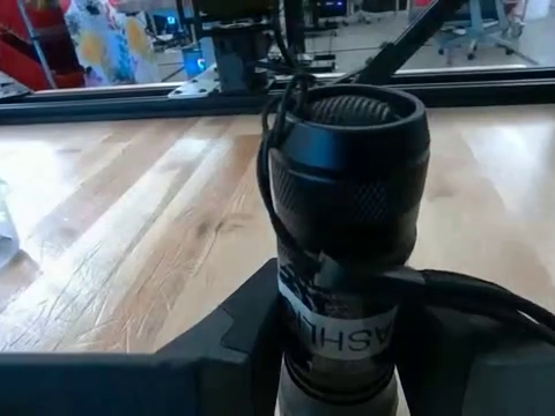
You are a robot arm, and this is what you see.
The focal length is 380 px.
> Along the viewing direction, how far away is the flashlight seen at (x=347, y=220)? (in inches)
The camera is 2.6 in from the flashlight seen at (x=347, y=220).
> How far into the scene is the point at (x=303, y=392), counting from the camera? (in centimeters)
Roughly 8.7 cm.
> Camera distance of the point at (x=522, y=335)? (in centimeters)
I'd estimate 6.1 cm.
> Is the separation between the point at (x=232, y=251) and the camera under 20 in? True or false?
true
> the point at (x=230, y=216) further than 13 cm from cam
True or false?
true
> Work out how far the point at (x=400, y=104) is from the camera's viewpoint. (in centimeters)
It's about 6.9 cm away.
